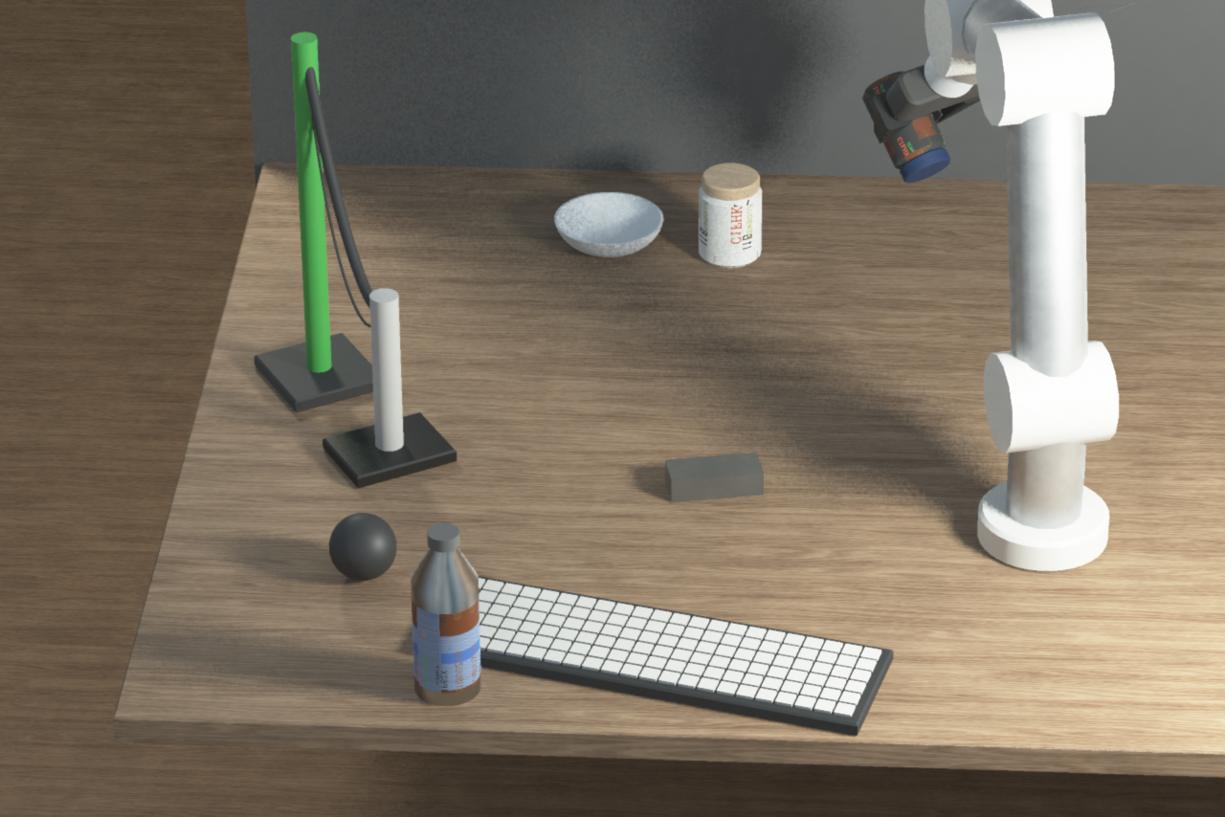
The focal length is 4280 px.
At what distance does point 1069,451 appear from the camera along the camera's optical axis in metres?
4.17

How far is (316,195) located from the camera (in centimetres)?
440.2

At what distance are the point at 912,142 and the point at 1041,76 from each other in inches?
21.21

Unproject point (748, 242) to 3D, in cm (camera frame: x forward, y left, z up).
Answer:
(471.1, -15.0, 18.3)

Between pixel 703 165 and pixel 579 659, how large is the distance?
3.310 feet

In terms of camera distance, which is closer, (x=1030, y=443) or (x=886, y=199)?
(x=1030, y=443)

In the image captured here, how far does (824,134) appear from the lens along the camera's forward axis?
192.17 inches

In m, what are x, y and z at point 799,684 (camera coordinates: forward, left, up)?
(4.019, -0.176, -0.259)

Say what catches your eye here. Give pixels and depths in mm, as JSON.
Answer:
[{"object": "jar", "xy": [730, 215], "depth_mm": 4686}, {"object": "ball", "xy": [363, 546], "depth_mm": 4159}]

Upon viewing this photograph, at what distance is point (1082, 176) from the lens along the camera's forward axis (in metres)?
4.08

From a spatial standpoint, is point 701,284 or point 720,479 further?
point 701,284

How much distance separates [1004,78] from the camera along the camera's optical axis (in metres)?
4.01

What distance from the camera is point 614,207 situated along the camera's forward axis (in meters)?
4.81

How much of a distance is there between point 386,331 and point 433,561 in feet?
1.36

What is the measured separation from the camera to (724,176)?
4698 mm

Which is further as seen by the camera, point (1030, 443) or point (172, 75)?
point (172, 75)

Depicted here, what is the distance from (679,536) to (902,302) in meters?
0.53

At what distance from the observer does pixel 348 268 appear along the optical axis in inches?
186.23
